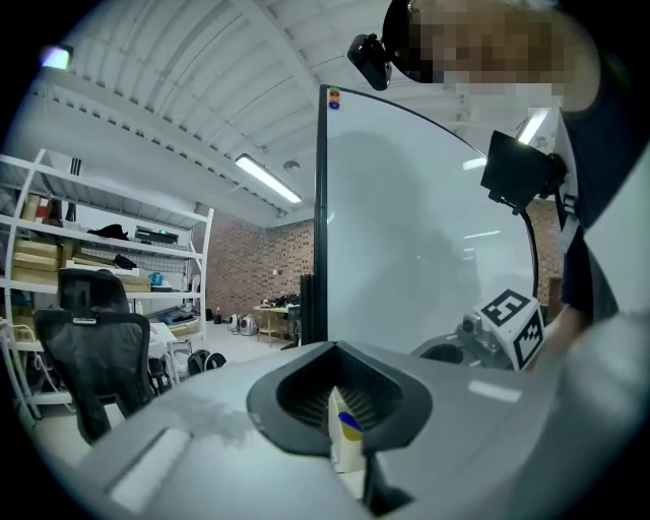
range to point (222, 173) (centimetres) ... 179
distance from camera to point (196, 243) (centimetres) ... 394
point (323, 172) z distance from camera (centimetres) ... 25
distance camera to point (381, 216) (centimetres) ... 27
which nearer point (379, 366) or point (278, 330) ... point (379, 366)
d(point (381, 216), point (252, 225)) (centimetres) ... 393
point (252, 225) observed depth (centimetres) ... 357
